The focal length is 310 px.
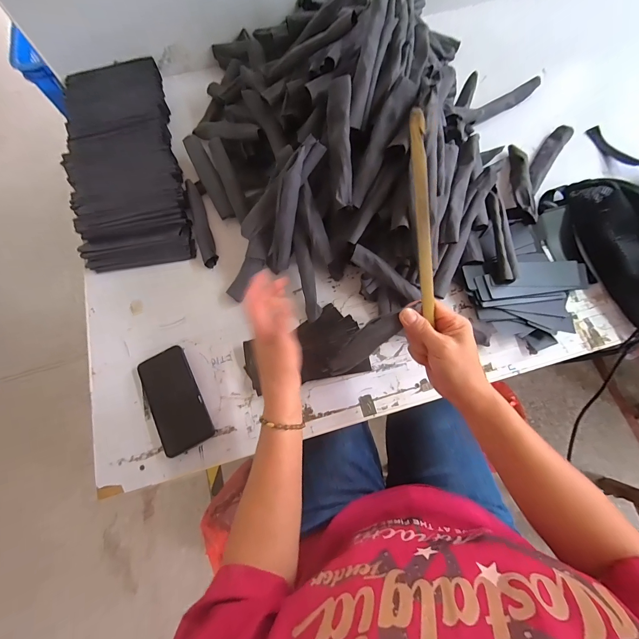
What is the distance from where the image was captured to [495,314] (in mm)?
518

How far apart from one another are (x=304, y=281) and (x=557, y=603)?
0.450 meters

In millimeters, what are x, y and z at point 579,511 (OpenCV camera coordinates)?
(265, 195, 314)

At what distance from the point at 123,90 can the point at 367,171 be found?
61.2 cm

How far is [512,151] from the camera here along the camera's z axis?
61.5 cm

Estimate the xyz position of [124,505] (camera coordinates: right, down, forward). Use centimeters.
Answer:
(-72.0, 68.8, 113.8)

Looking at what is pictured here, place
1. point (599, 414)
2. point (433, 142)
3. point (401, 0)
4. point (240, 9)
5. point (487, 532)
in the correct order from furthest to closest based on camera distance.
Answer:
point (599, 414) → point (240, 9) → point (401, 0) → point (433, 142) → point (487, 532)

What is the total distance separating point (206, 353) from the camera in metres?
0.529

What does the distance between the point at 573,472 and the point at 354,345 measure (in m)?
0.268

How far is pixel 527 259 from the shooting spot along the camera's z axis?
1.806 ft

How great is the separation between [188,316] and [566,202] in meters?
0.725

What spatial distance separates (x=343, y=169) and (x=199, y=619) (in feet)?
1.811

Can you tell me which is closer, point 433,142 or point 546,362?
point 433,142

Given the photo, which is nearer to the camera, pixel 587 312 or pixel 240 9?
pixel 587 312

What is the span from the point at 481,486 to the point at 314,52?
0.749m

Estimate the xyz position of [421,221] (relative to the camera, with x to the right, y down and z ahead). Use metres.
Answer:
(0.107, -0.102, 0.321)

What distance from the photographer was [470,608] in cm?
22.3

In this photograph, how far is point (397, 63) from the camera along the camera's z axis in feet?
1.476

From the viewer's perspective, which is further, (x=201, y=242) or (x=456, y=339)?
(x=201, y=242)

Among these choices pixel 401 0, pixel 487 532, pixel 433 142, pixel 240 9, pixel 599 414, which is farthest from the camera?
pixel 599 414

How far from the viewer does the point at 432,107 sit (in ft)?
1.381

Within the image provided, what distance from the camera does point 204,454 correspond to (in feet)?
1.573

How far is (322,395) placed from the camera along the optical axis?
1.653 feet
